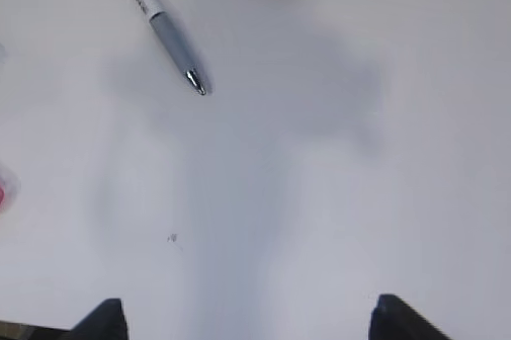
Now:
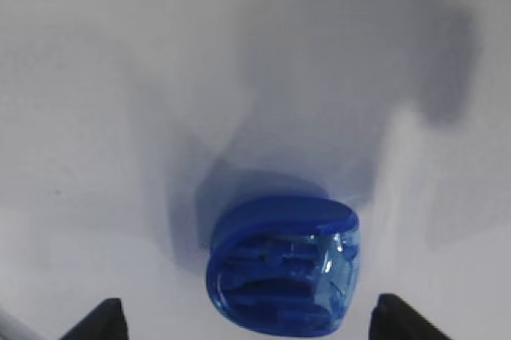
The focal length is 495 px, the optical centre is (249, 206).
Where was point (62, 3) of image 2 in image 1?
out of view
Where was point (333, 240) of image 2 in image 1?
out of view
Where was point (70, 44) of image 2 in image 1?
out of view
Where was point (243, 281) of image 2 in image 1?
out of view
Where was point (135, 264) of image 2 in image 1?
out of view
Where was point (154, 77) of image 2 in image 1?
out of view
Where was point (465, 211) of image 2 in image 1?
out of view
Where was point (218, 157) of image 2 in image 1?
out of view
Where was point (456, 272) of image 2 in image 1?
out of view
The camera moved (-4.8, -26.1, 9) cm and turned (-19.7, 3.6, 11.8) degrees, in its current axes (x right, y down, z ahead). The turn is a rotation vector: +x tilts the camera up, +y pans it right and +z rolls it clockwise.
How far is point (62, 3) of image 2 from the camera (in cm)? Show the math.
Same point in image 1: out of view, so can't triangulate
Estimated depth ≈ 11.5 cm
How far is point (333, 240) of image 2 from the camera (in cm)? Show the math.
Same point in image 1: out of view, so can't triangulate
Estimated depth ≈ 12.4 cm
